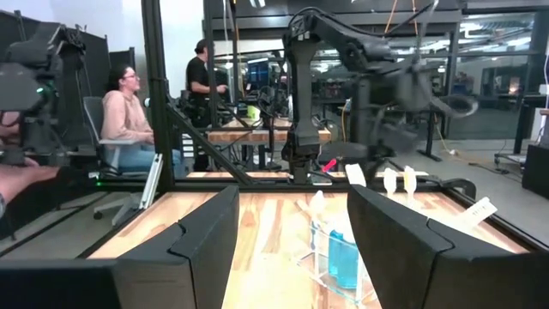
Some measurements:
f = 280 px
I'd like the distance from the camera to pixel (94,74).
301.6 cm
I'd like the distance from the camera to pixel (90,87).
293.6 cm
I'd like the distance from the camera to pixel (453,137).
438.8 cm
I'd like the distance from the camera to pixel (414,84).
39.8 cm
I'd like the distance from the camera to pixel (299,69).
67.7 cm
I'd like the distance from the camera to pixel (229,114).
214.4 cm
